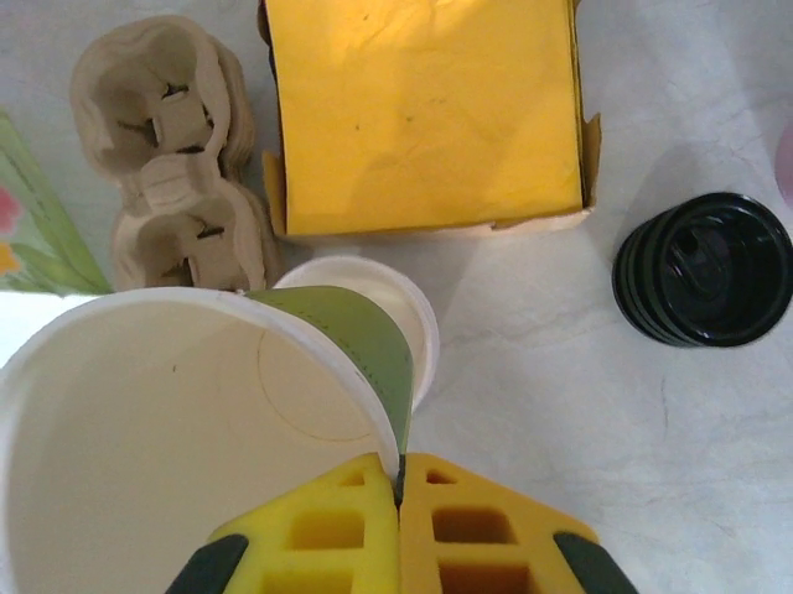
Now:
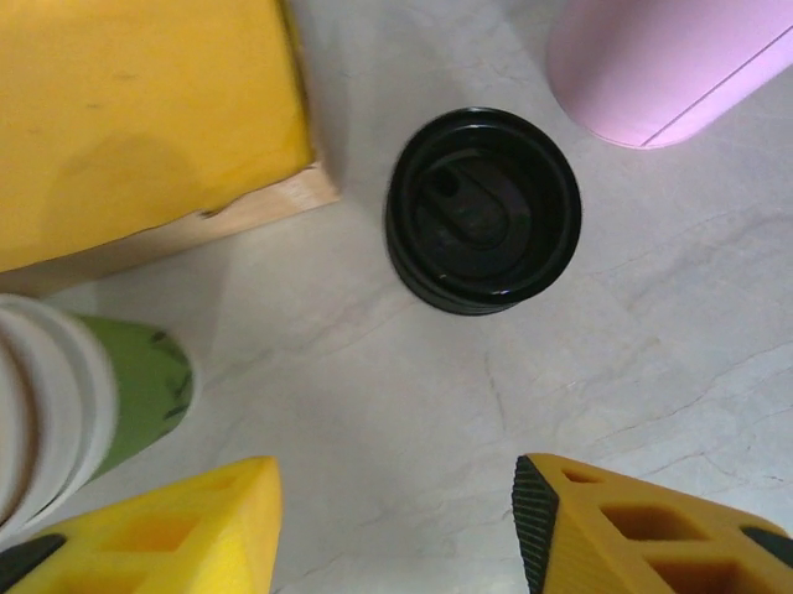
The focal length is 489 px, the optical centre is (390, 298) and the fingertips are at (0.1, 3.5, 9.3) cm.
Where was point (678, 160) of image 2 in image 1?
out of view
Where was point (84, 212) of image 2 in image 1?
[385, 199]
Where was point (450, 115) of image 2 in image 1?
[720, 195]
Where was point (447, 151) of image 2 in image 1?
[696, 219]
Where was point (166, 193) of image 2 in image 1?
[452, 199]
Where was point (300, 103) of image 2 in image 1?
[581, 154]
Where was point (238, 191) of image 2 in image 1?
[513, 211]
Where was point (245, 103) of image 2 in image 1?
[534, 143]
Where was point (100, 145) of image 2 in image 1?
[408, 150]
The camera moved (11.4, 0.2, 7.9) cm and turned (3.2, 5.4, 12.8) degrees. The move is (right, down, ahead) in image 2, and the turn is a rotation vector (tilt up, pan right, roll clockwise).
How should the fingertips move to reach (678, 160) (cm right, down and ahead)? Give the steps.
Same point in image 1: out of view, so can't triangulate
Estimated depth ≈ 26.7 cm
Right of the camera ≈ 15.9 cm
Down from the camera ≈ -7.7 cm
From the fingertips = (right, down, depth) - fingertips = (15.9, -7.7, 26.7) - (0.1, 3.5, 9.3) = (15.8, -11.2, 17.4) cm
If I closed now, would that point be between the fingertips? no
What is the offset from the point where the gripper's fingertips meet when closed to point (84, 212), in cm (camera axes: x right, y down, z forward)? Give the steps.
Same point in image 1: (385, 199)
Lens distortion: small
Without the rotation = (385, 199) rotated by (-3.2, -5.4, -12.8) degrees = (321, 235)
Shift in x = 321 - 84 = 237 px
Pixels from centre = 321 - 390 = -69 px
Depth = (focal length * move right - pixels from centre * move ahead) / shift = (489 * 11.4 - (-69) * 7.9) / 237 = (5574.6 - (-545.1)) / 237 = 6119.7 / 237 = 25.8 cm
Right of the camera ≈ -16.3 cm
Down from the camera ≈ -4.6 cm
From the fingertips = (right, down, depth) - fingertips = (-16.3, -4.6, 25.8) - (0.1, 3.5, 9.3) = (-16.4, -8.1, 16.5) cm
If I closed now, would that point be between the fingertips? no
